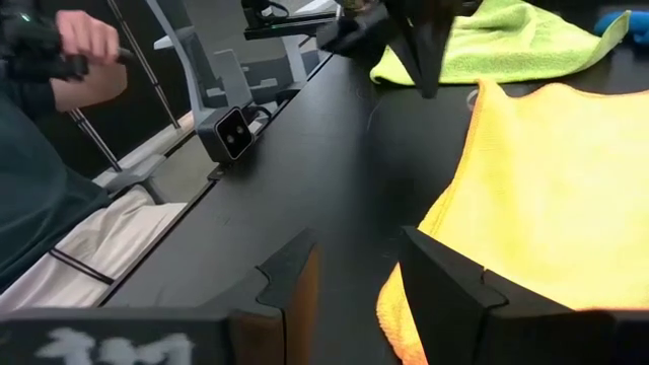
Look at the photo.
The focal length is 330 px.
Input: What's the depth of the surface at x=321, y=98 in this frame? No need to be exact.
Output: About 42cm
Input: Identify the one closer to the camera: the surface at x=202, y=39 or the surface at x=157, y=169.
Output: The surface at x=157, y=169
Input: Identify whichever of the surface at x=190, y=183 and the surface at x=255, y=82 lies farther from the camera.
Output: The surface at x=190, y=183
